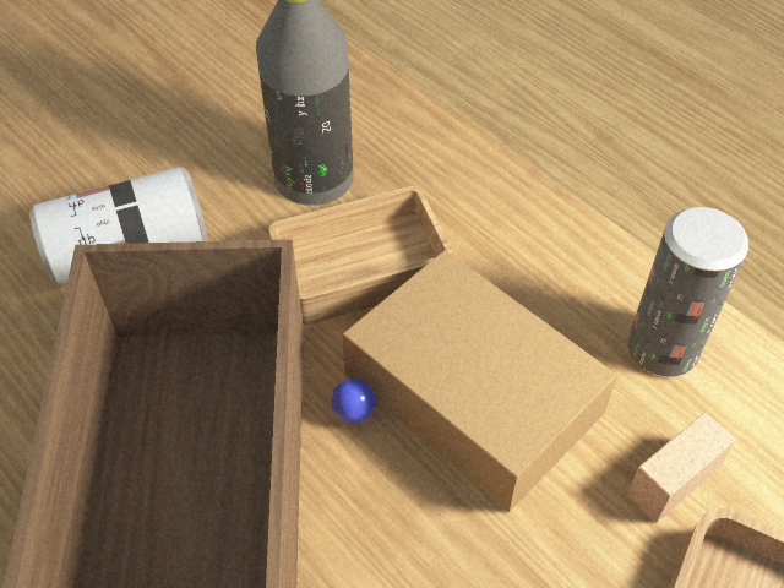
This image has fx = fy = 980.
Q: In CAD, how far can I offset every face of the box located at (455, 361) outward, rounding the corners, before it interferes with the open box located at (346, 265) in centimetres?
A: 0.5
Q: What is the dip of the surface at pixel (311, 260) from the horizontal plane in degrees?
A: 0
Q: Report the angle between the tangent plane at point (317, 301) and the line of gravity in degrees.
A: 1
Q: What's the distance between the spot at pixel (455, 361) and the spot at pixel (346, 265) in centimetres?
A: 15.4
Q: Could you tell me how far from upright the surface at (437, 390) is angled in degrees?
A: 90
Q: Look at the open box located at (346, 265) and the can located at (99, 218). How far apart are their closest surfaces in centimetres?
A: 4.8
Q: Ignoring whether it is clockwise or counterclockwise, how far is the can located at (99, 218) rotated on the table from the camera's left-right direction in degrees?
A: 21
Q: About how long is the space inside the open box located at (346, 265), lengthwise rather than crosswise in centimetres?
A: 11.8
